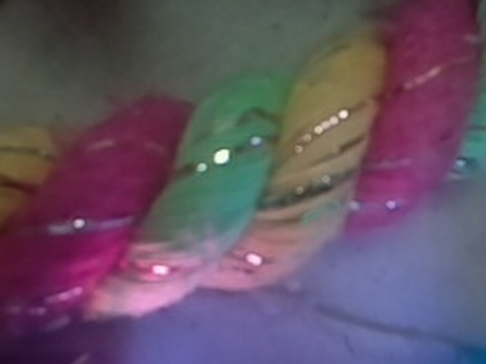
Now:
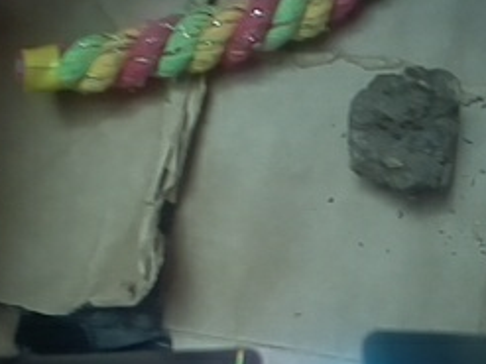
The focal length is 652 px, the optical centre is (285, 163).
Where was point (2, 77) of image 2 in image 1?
out of view
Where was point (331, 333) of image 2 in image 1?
out of view
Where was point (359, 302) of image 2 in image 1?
out of view
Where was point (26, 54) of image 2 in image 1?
out of view
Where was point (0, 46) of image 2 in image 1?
out of view
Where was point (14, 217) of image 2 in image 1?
out of view
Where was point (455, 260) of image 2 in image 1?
out of view
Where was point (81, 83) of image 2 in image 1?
out of view
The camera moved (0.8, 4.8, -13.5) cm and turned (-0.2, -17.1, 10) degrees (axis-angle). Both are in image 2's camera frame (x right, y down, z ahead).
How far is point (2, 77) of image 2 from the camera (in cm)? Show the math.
In image 1: out of view, so can't triangulate
Estimated depth ≈ 21.2 cm
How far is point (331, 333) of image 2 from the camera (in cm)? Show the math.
In image 1: out of view, so can't triangulate
Estimated depth ≈ 20.4 cm
